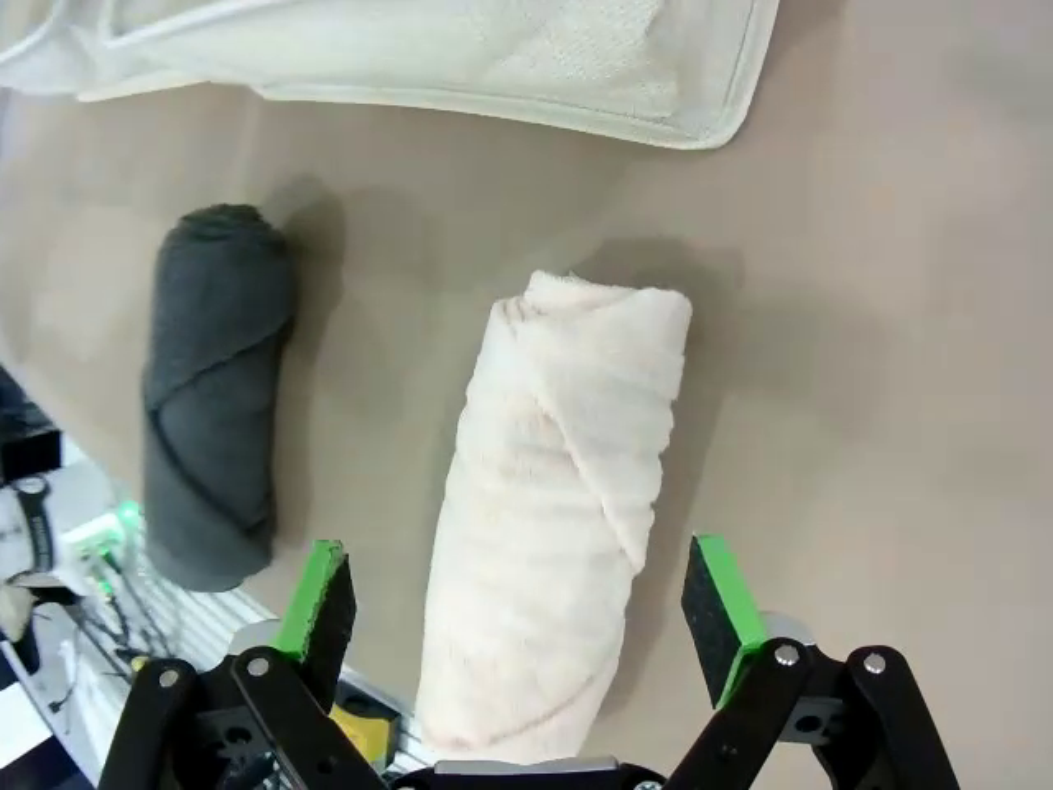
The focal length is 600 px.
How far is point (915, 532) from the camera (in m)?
0.20
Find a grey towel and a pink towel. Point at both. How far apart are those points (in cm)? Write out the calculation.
Grey towel: pixel (216, 395), depth ≈ 25.9 cm
Pink towel: pixel (552, 560), depth ≈ 19.3 cm
Difference in the image plane ≈ 16.7 cm
Depth difference = 25.9 − 19.3 = 6.6 cm
Distance = √(difference in the image plane² + depth difference²) = √(16.7² + 6.6²) = 18.0 cm
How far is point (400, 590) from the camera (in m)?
0.30
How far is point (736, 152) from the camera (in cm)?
20.4
